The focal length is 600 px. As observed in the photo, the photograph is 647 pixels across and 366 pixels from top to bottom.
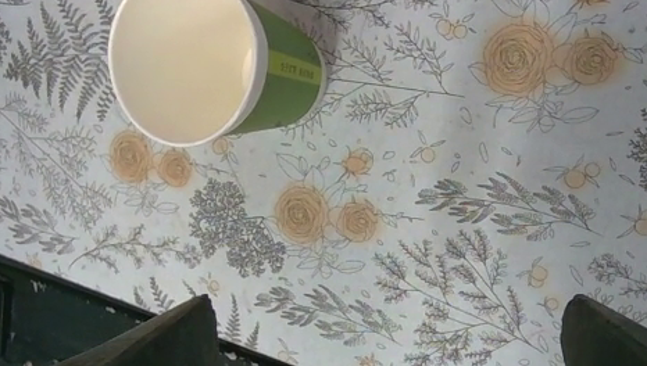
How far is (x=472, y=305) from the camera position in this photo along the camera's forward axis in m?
0.37

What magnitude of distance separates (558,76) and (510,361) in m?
0.17

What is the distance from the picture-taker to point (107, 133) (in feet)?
1.57

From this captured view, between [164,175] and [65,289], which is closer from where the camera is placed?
[164,175]

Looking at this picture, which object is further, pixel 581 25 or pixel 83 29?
pixel 83 29

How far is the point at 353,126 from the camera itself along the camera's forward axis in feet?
1.29

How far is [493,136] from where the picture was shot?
0.35 metres

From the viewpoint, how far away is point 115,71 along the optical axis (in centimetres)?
32.9

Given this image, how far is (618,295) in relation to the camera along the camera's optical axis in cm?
32.9

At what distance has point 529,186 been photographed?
347mm

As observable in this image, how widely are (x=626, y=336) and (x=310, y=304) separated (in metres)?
0.33

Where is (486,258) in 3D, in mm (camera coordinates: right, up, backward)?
(101, -47, -361)

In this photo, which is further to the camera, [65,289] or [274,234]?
[65,289]

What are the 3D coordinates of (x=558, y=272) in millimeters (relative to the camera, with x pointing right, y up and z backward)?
(141, -53, -343)

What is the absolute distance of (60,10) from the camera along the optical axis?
0.49 m

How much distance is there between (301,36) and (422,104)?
85mm

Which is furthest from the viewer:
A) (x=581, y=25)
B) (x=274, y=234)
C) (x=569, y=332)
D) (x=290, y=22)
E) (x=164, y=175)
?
(x=164, y=175)

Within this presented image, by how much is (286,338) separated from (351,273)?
7.2cm

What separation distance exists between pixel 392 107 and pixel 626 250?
16.5 cm

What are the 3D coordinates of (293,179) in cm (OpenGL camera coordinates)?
(-1.9, 0.2, -41.4)

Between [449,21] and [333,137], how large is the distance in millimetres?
103

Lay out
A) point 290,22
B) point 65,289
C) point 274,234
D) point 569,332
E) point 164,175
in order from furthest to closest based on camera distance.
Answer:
point 65,289 → point 164,175 → point 274,234 → point 290,22 → point 569,332

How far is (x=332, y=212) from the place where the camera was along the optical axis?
0.40m
